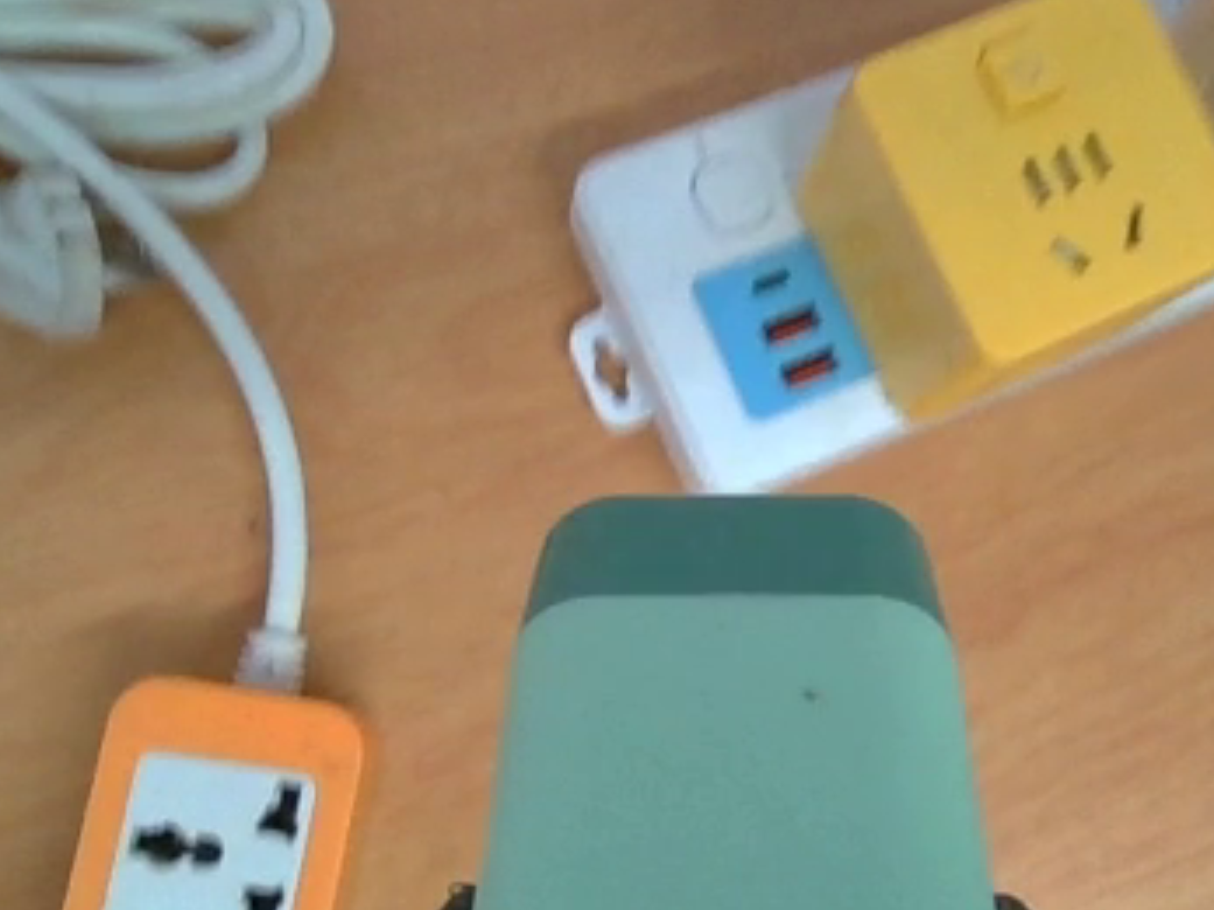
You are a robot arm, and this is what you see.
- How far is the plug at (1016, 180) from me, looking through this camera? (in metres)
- That's 0.239 m.
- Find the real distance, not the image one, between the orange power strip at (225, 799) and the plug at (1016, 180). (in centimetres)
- It comes to 18.6 cm.
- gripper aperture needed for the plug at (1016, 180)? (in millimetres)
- roughly 76 mm
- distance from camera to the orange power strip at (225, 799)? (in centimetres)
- Its depth is about 26.0 cm.
